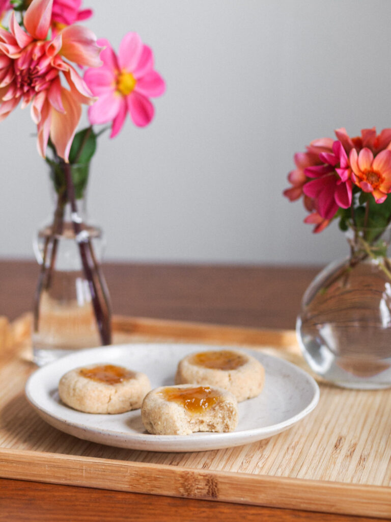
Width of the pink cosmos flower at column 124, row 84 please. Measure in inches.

about 2.7 inches

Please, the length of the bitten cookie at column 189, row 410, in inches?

about 2.1 inches

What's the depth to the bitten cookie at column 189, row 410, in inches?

about 20.0 inches

